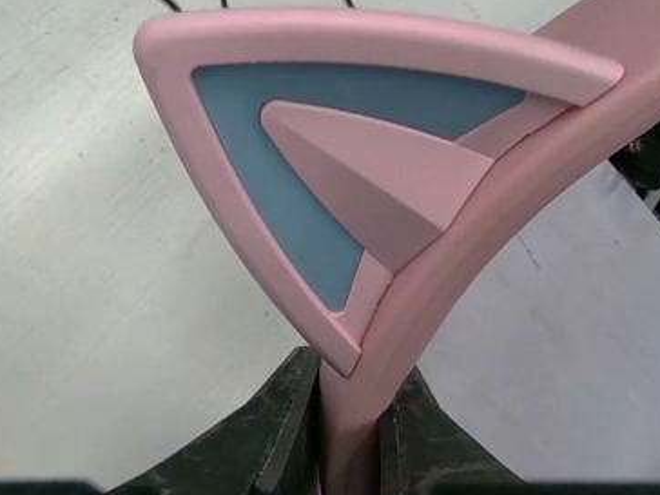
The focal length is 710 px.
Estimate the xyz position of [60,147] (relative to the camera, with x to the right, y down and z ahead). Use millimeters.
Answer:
(-135, -50, 371)

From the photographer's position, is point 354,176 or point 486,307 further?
point 486,307

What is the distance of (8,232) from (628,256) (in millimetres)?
384

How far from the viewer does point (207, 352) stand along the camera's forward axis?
0.381 m

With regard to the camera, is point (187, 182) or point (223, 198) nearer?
point (223, 198)

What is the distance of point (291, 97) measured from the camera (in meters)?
0.083

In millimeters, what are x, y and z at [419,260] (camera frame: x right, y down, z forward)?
(12, 2, 91)

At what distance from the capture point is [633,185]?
1.610 feet

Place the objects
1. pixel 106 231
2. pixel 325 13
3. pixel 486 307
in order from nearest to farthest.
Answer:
pixel 325 13 < pixel 106 231 < pixel 486 307

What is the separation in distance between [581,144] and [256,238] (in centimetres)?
4.1

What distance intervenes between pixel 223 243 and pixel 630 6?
319mm

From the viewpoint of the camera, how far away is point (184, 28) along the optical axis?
0.078m

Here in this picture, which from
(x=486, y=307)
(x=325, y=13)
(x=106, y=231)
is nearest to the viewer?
(x=325, y=13)

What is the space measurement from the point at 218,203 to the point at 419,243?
0.025m

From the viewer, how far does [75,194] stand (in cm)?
37.0

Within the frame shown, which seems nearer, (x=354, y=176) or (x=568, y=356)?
(x=354, y=176)

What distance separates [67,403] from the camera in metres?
0.355

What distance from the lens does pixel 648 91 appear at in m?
0.078

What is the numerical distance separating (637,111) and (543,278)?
39.1 cm

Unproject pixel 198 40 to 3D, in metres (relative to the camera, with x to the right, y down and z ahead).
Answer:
(-0.014, -0.022, 0.079)

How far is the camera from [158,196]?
1.258 ft

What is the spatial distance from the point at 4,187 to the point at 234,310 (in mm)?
128

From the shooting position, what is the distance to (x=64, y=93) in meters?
0.375
